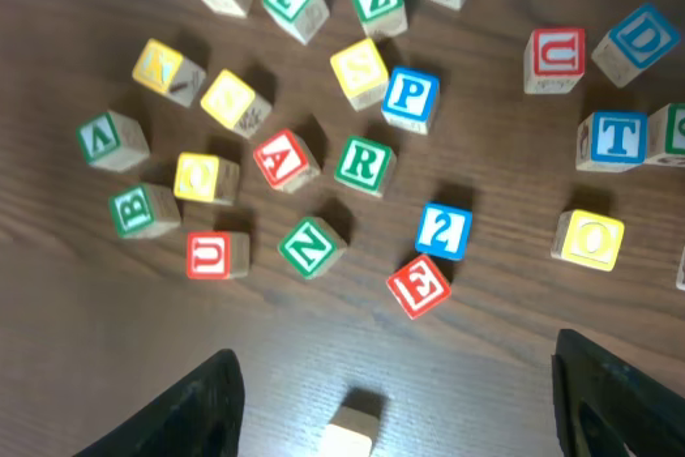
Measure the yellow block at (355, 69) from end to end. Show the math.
Actual size ≈ 2.9 cm
Endpoints: (338, 78), (380, 58)
Size in pixels = √((380 − 338)² + (78 − 58)²) = 47 px
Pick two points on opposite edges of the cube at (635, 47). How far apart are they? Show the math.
Actual size ≈ 3.0 cm
Endpoints: (618, 25), (650, 65)
Size in pixels = √((650 − 618)² + (65 − 25)²) = 51 px
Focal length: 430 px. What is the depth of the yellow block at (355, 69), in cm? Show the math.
Depth = focal length × actual size ÷ size in pixels = 430 × 2.9 ÷ 47 = 26.5 cm
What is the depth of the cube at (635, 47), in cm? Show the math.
Depth = focal length × actual size ÷ size in pixels = 430 × 3.0 ÷ 51 = 25.3 cm
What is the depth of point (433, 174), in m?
0.292
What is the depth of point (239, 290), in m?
0.308
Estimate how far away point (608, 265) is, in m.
0.244
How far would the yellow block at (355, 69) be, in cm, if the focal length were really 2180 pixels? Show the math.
Depth = focal length × actual size ÷ size in pixels = 2180 × 2.9 ÷ 47 = 134.5 cm
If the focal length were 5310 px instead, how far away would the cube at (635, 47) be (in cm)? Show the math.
Depth = focal length × actual size ÷ size in pixels = 5310 × 3.0 ÷ 51 = 312.4 cm
